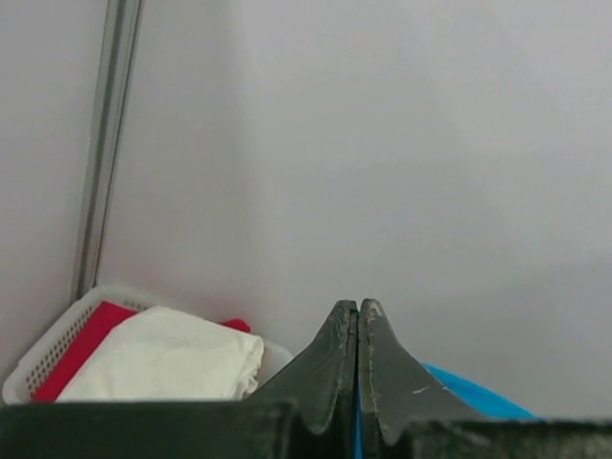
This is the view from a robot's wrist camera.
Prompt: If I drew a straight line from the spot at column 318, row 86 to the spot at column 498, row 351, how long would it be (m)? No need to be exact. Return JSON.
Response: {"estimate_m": 0.53}

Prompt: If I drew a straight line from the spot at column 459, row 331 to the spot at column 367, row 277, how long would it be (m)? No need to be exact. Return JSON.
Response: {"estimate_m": 0.18}

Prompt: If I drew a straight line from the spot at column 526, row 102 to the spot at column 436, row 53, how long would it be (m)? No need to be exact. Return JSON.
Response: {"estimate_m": 0.13}

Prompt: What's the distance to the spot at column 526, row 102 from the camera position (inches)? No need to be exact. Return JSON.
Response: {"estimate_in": 26}

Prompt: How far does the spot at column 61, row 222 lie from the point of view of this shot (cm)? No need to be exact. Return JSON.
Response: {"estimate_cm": 73}

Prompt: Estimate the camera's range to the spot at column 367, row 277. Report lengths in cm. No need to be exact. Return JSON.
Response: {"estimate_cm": 81}

